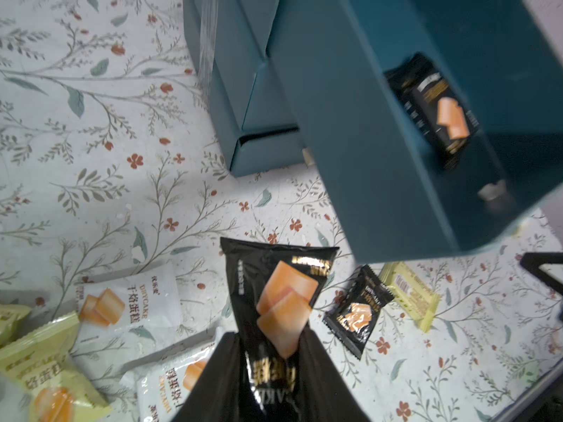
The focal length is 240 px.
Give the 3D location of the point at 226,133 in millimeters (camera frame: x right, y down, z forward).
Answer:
(-59, -77, 249)

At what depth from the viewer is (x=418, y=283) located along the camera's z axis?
0.309m

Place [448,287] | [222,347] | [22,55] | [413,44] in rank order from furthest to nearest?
[448,287] > [22,55] > [413,44] > [222,347]

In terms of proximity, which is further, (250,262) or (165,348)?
(165,348)

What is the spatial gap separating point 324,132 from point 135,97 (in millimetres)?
264

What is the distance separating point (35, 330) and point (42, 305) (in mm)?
32

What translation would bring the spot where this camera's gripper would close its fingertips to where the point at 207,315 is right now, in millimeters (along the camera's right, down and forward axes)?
(-70, 46, 134)

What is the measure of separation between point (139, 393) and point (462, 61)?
0.373 m

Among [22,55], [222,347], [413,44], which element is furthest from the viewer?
[22,55]

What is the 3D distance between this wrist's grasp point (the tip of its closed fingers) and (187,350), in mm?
152

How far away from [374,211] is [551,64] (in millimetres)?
187

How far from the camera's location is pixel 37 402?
153mm

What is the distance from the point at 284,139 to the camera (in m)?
0.243

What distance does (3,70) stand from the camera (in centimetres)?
23.8

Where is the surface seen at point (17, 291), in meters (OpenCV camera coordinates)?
(-0.219, 0.063, 0.189)

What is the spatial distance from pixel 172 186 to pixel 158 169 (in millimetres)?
24

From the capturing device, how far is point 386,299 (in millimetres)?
285

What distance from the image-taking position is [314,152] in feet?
0.451

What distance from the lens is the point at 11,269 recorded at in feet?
0.630

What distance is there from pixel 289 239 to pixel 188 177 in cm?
13.4

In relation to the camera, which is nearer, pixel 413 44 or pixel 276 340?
pixel 276 340

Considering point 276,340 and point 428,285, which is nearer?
point 276,340

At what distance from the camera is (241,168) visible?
0.864 ft

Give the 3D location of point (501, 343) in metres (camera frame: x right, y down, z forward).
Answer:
(0.313, 0.176, 0.347)

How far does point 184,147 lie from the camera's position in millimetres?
278

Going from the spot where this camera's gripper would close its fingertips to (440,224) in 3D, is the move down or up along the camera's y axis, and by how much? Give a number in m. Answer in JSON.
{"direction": "up", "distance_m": 0.045}

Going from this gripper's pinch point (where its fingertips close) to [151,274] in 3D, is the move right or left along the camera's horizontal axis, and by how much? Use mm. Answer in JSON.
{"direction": "left", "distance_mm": 116}
